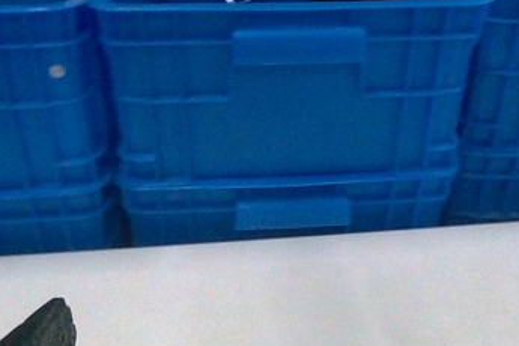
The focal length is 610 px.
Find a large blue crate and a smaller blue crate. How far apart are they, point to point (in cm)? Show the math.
Large blue crate: at (282, 83), depth ≈ 48.9 cm
Smaller blue crate: at (501, 185), depth ≈ 60.5 cm
Gap in the image plane ≈ 23.4 cm
Depth gap = 60.5 - 48.9 = 11.6 cm
Straight-line distance = √(gap in the image plane² + depth gap²) = √(23.4² + 11.6²) = 26.1 cm
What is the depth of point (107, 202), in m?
0.54
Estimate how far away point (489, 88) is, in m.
0.56
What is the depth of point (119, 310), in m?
0.47
